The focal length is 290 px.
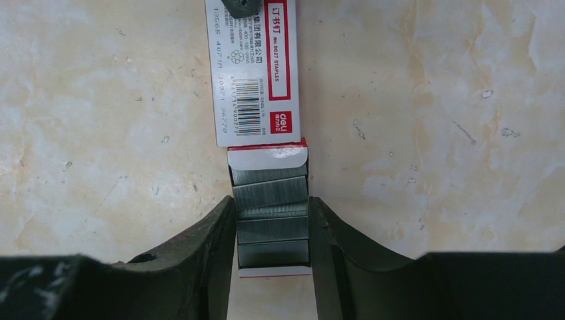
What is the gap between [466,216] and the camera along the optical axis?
0.16 metres

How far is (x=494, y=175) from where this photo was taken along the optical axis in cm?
15.6

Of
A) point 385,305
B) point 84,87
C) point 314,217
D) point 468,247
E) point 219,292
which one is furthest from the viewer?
point 468,247

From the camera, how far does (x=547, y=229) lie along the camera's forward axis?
0.16 meters

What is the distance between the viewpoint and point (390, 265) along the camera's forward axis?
6.3cm

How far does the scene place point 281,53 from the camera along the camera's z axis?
126 mm

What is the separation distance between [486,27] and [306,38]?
0.09 m

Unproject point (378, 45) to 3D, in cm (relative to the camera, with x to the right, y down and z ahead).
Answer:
(4.7, -5.7, 14.0)

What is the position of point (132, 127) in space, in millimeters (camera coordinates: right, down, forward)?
(-74, -17, 142)

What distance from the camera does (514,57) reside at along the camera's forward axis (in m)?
0.14

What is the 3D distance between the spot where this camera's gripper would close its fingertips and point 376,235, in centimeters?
6.0

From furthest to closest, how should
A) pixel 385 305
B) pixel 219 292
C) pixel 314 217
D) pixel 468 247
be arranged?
pixel 468 247 > pixel 314 217 > pixel 219 292 > pixel 385 305

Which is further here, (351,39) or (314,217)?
(351,39)

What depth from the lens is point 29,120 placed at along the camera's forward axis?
0.14 metres

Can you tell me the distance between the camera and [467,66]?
144 millimetres

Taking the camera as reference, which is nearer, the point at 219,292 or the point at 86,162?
the point at 219,292

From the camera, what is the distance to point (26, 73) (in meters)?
0.14

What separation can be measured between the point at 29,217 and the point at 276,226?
0.13 metres

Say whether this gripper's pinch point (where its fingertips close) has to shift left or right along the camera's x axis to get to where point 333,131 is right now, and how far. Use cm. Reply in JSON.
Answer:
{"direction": "right", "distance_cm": 3.0}

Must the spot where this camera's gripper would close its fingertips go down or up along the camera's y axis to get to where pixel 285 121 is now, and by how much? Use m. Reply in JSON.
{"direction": "up", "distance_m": 0.039}

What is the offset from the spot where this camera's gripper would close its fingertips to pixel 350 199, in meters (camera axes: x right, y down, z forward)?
(0.040, 0.000, 0.005)

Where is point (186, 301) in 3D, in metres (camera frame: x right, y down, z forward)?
(-0.020, 0.029, 0.060)

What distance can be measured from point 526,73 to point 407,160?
74mm

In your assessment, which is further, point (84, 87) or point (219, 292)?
point (84, 87)

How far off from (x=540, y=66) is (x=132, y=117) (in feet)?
0.68

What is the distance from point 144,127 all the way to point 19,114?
0.06 m

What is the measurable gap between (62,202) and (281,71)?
130 mm
